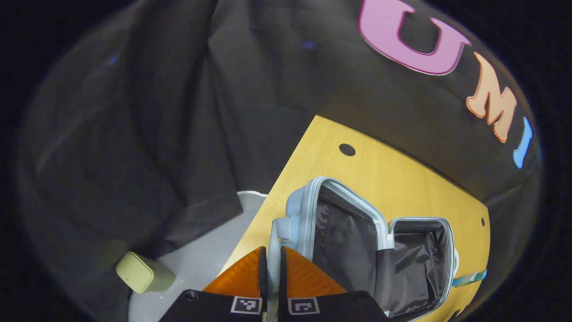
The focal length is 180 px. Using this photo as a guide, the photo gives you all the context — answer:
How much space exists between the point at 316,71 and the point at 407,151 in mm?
442

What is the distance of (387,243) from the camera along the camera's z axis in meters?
0.240

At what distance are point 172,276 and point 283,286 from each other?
0.901m

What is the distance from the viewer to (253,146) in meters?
0.793

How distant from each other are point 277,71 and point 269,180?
0.643 metres

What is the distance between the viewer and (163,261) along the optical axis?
0.600 metres

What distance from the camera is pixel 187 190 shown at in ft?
2.041

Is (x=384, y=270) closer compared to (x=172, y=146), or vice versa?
(x=384, y=270)

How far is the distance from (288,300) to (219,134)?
68.3 cm

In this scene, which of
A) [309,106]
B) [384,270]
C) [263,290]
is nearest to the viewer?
[263,290]

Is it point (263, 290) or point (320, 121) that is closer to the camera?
point (263, 290)

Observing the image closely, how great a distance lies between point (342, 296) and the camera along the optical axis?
57 millimetres

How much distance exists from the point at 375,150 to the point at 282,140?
1.246 ft

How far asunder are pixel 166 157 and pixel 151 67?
0.341 m

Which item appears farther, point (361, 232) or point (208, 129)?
point (208, 129)

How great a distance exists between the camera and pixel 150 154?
1.400ft

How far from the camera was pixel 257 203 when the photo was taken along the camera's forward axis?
0.972 meters

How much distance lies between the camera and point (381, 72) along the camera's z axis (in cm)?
37.9

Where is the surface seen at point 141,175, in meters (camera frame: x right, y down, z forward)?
(-0.444, 0.036, 0.412)

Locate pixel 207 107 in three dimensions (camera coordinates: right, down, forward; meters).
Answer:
(-0.273, -0.221, 0.559)

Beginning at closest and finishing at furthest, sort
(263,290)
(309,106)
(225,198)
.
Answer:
1. (263,290)
2. (309,106)
3. (225,198)

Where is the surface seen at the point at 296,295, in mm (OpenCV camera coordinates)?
(6, 74, 62)

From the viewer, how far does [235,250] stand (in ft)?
0.889
